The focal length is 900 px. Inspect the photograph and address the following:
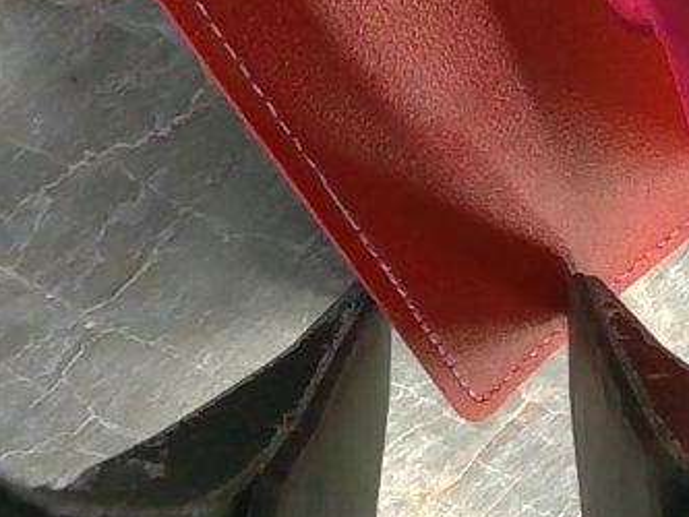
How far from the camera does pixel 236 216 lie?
0.462 ft

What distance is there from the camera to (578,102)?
130 mm

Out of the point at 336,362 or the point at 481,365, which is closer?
the point at 336,362

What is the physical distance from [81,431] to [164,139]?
0.170ft

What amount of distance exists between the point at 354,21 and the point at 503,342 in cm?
6.0

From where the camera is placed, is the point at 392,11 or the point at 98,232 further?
the point at 98,232

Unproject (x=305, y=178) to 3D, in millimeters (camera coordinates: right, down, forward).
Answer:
(-5, -11, 118)

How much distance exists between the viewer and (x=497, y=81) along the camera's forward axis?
0.124 m

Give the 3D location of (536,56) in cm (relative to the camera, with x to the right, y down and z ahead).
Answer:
(2.8, -2.9, 12.4)

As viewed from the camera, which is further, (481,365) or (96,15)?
(481,365)

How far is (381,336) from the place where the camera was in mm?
130

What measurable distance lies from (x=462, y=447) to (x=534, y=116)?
77 mm

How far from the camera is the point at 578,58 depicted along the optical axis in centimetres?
12.7

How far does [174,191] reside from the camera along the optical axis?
13.6 centimetres

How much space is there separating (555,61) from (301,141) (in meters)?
0.039

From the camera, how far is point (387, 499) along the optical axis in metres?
0.181

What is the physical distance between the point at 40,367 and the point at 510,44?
0.281 ft

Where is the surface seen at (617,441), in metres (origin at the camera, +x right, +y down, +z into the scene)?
(0.028, 0.018, 0.089)

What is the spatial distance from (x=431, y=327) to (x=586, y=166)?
35 millimetres

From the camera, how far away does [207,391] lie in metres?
0.156

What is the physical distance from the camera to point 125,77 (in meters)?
0.126
